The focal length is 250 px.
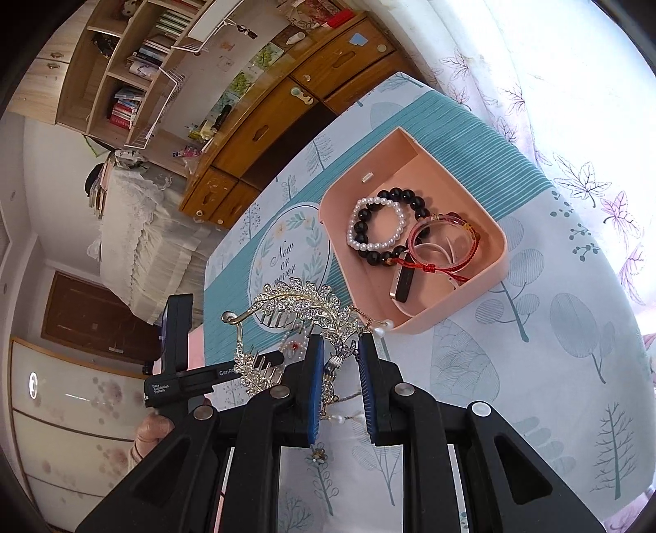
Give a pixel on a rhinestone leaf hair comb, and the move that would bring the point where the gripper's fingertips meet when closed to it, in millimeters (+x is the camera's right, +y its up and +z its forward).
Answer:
[295,304], offset (-27, 23, 22)

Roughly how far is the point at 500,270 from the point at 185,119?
167.4 centimetres

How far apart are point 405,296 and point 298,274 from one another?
0.575 feet

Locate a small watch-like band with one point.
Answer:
[403,283]

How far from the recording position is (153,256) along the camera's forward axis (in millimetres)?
1196

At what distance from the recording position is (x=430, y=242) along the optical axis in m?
0.221

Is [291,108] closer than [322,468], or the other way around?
[322,468]

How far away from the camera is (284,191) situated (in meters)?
0.447

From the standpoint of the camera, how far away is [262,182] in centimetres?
105.2

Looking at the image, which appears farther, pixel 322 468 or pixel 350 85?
pixel 350 85

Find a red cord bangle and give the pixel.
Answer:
[442,242]

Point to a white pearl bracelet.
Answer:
[368, 246]

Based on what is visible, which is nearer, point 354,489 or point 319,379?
point 319,379

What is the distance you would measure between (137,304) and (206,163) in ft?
5.204

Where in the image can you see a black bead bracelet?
[409,197]

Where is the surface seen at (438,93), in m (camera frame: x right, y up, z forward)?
(0.142, 0.267, 0.260)

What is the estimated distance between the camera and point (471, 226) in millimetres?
191

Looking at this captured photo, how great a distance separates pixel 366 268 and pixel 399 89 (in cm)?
31.3

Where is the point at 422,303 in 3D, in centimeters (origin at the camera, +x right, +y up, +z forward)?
(7.5, -1.9, 21.5)

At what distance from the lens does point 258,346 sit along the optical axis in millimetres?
373

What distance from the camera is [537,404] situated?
0.417 feet

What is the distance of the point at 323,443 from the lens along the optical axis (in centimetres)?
24.5
